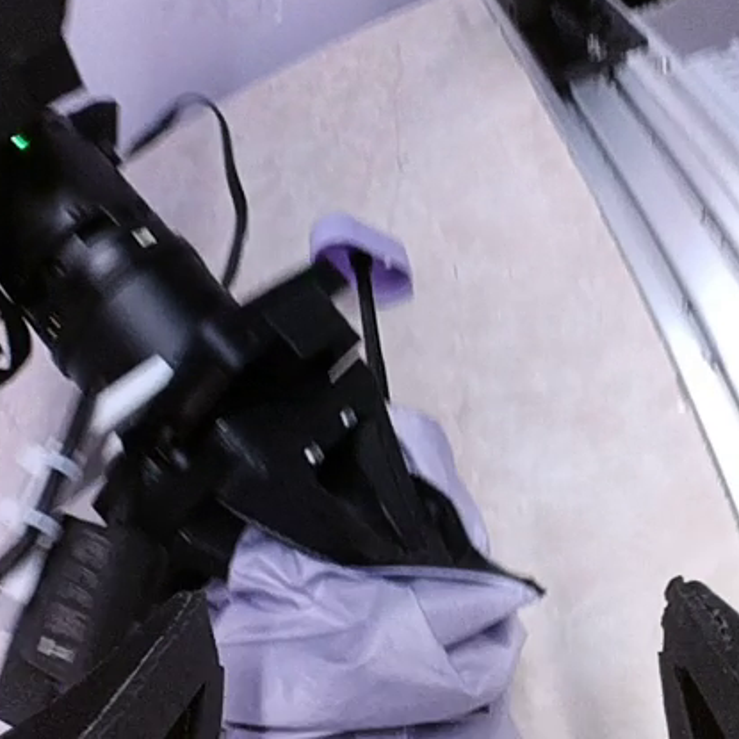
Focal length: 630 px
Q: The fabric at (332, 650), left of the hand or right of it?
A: For the fabric at (332, 650), it's left.
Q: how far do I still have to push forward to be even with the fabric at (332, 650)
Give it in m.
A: About 0.023 meters along the axis.
